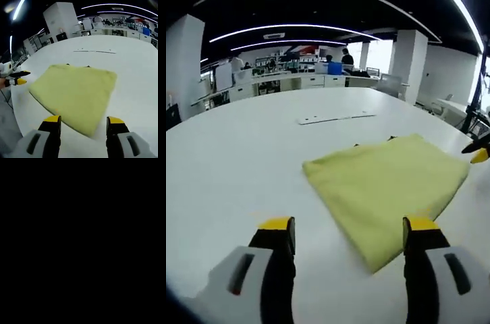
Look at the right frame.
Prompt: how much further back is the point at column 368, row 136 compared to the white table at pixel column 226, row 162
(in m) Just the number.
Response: 0.095

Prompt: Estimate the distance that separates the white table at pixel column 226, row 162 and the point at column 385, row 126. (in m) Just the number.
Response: 0.473

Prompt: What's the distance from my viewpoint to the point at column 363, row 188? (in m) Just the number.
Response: 0.220

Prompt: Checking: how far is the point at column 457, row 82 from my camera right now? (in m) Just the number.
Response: 2.498

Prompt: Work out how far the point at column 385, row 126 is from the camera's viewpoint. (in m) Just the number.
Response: 0.434

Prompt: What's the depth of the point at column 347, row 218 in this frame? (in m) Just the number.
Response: 0.179

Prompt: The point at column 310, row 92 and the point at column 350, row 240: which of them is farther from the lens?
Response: point at column 310, row 92

